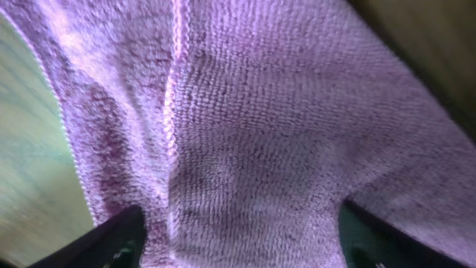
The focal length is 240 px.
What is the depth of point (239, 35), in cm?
7.4
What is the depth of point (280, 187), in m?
0.092
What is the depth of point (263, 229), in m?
0.100
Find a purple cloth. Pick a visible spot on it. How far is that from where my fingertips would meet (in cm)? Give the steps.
Where the fingertips would meet: pixel (235, 221), depth ≈ 9.5 cm
Purple cloth: pixel (248, 114), depth ≈ 8.2 cm
Forward = object depth - fingertip depth = 8.2 - 9.5 = -1.3 cm
Right of the fingertips ≈ 0.5 cm
Down from the fingertips ≈ -4.1 cm
Distance = √(forward² + right² + down²) = √((-1.3)² + 0.5² + (-4.1)²) = 4.3 cm
